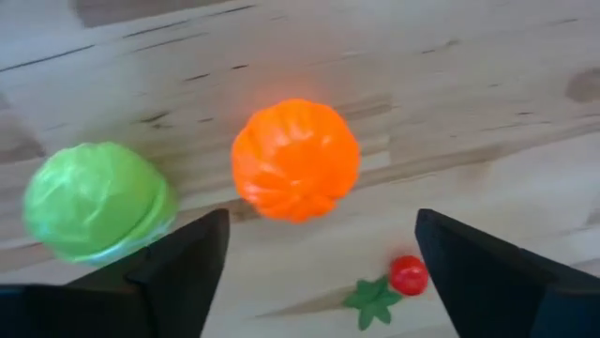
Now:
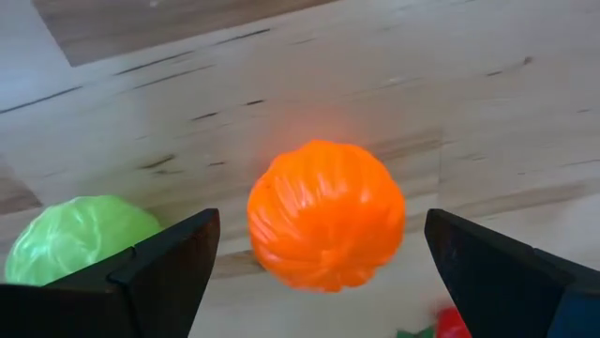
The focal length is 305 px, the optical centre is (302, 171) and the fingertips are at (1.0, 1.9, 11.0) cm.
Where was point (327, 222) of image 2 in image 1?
[297, 159]
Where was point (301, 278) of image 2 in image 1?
[276, 206]
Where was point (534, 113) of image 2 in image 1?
[460, 85]
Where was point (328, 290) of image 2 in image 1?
[298, 218]
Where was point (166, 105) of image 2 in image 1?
[164, 66]
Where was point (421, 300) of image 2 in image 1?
[376, 250]
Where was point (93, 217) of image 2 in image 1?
[104, 155]
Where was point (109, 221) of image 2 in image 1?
[117, 159]
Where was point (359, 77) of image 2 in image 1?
[322, 49]
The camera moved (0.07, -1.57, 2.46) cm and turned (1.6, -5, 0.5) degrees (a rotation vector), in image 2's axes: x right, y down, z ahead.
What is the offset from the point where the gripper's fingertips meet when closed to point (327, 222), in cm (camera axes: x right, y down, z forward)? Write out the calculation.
Match in image 1: (297, 159)
Lens distortion: small
Corrected for the turn = (297, 159) rotated by (-1.6, 5, -0.5) degrees = (324, 167)
Shift in y = 167 - 222 = -55 px
Pixels from centre = 167 - 171 = -4 px
Depth = (focal length * move down - pixels from centre * move ahead) / shift = (305 * (-1.57) - (-4) * 2.46) / (-55) = (-478.85 - (-9.84)) / (-55) = -469.01 / (-55) = 8.5 cm
Right of the camera = (x - centre x) * depth / focal length = (327 - 302) * 8.5 / 305 = 0.7 cm
Down from the camera = (y - centre y) * depth / focal length = (222 - 171) * 8.5 / 305 = 1.4 cm
From the fingertips = (right, down, depth) - fingertips = (0.7, 1.4, 8.5) - (1.0, 1.9, 11.0) = (-0.3, -0.5, -2.5) cm
If I closed now, would that point be between the fingertips? maybe
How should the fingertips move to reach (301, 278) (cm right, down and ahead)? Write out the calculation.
Match in image 1: (276, 206)
Lens distortion: small
Corrected for the turn = (276, 206) rotated by (-1.6, 5, -0.5) degrees = (303, 215)
Shift in y = 215 - 278 = -63 px
Pixels from centre = 215 - 171 = 44 px
Depth = (focal length * move down - pixels from centre * move ahead) / shift = (305 * (-1.57) - 44 * 2.46) / (-63) = (-478.85 - 108.24) / (-63) = -587.09 / (-63) = 9.3 cm
Right of the camera = (x - centre x) * depth / focal length = (301 - 302) * 9.3 / 305 = 0.0 cm
Down from the camera = (y - centre y) * depth / focal length = (278 - 171) * 9.3 / 305 = 3.3 cm
From the fingertips = (right, down, depth) - fingertips = (0.0, 3.3, 9.3) - (1.0, 1.9, 11.0) = (-1.0, 1.4, -1.7) cm
If I closed now, would that point be between the fingertips? yes
